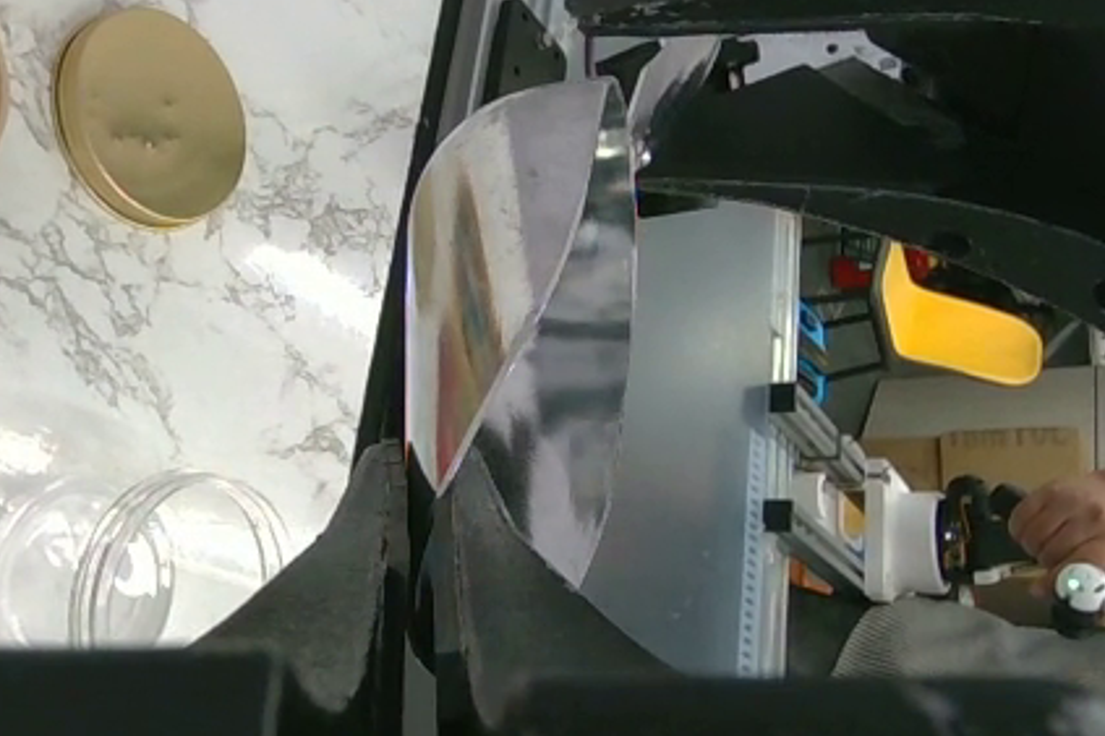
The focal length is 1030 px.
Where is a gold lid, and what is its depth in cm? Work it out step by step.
Location: (150, 118)
Edge pixels: (110, 14), (191, 223)
Size in the image = √((191 − 110)² + (223 − 14)²) = 224 px
Real size ≈ 8.1 cm
Depth = focal length × real size ÷ size in the image = 1030 × 8.1 ÷ 224 = 37.2 cm
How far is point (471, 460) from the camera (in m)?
0.130
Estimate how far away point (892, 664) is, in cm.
103.4
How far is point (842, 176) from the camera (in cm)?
21.8
